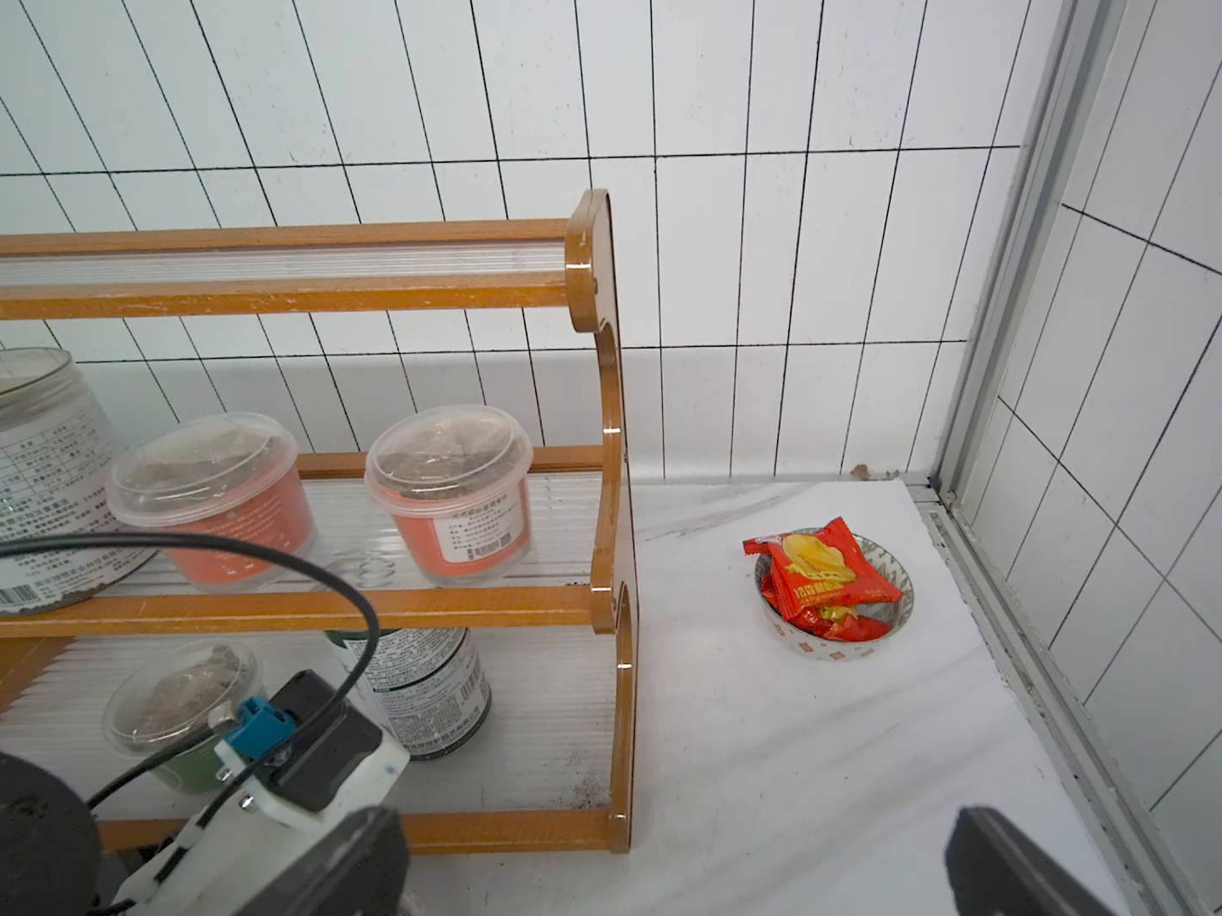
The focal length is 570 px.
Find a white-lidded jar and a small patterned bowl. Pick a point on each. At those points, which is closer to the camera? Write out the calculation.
White-lidded jar: pixel (446, 466), depth ≈ 27.3 cm
Small patterned bowl: pixel (815, 648), depth ≈ 41.2 cm
Comparison: 27.3 < 41.2
Answer: white-lidded jar
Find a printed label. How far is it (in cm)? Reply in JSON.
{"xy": [480, 530], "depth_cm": 28.0}
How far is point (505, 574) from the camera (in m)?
0.305
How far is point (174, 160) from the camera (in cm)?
48.8
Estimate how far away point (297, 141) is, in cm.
48.1
